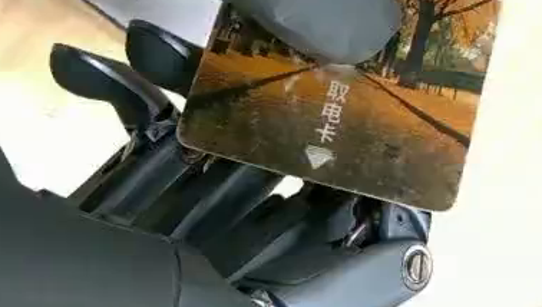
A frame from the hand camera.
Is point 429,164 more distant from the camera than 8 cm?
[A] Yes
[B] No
[A] Yes
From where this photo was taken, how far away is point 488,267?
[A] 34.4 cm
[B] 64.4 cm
[A] 34.4 cm
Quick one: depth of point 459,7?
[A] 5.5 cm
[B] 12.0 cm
[B] 12.0 cm
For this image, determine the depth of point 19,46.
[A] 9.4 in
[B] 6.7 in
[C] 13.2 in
[A] 9.4 in
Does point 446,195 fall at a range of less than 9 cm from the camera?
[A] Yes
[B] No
[B] No
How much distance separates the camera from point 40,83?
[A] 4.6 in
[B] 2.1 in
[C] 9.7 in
[C] 9.7 in
